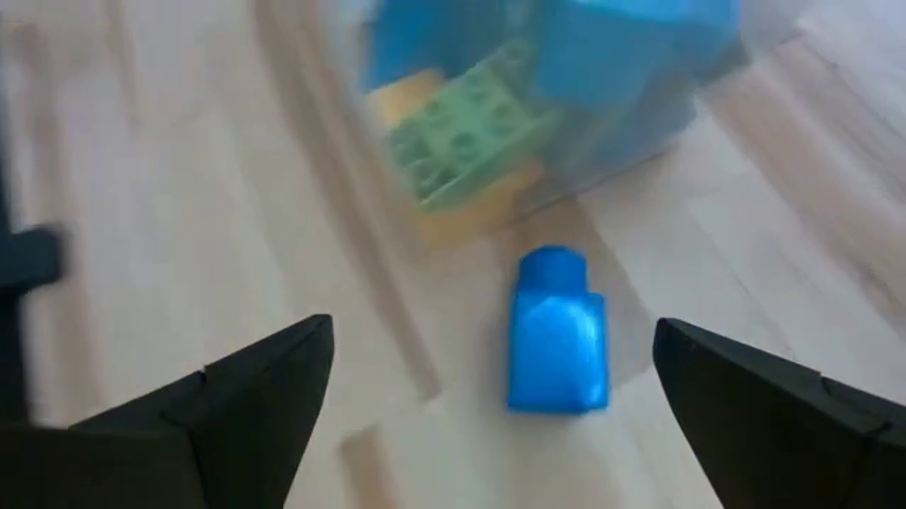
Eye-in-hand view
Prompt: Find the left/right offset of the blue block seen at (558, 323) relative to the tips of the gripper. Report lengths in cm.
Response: 2.5 centimeters right.

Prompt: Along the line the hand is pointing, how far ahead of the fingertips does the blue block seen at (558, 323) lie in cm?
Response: 4.2 centimeters.

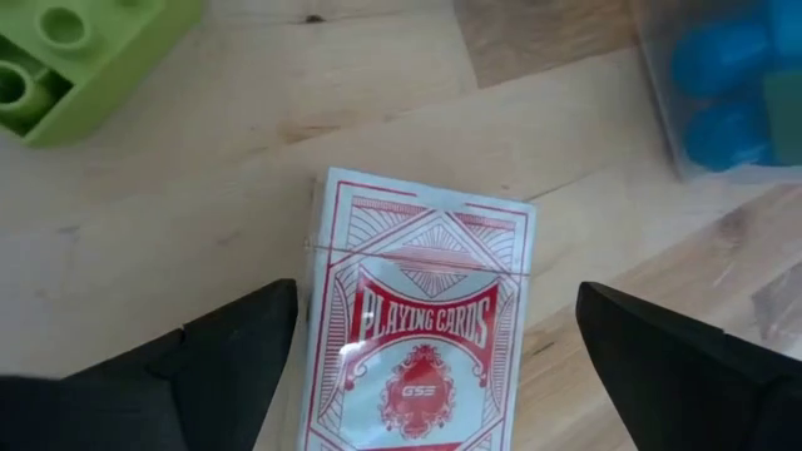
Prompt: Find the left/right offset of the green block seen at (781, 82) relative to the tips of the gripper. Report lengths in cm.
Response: 11.8 centimeters right.

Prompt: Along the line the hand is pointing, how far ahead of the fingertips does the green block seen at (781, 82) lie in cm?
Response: 5.0 centimeters.

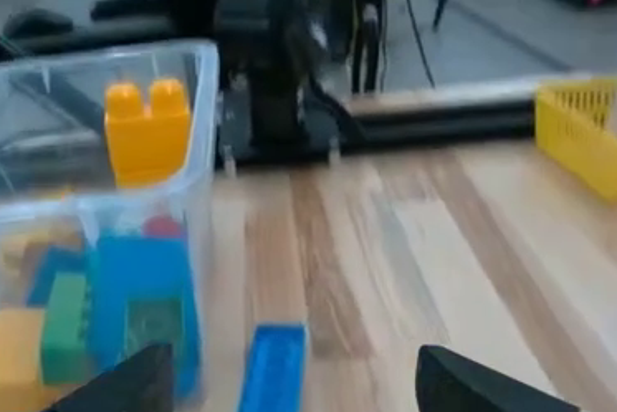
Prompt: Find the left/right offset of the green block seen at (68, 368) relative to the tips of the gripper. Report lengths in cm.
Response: 10.9 centimeters left.

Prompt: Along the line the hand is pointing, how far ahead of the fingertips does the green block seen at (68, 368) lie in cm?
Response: 16.2 centimeters.

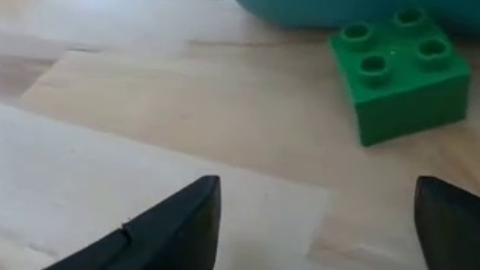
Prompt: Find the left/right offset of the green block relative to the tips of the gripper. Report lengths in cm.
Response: 2.5 centimeters right.

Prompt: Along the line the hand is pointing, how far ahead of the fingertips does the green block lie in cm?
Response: 2.7 centimeters.

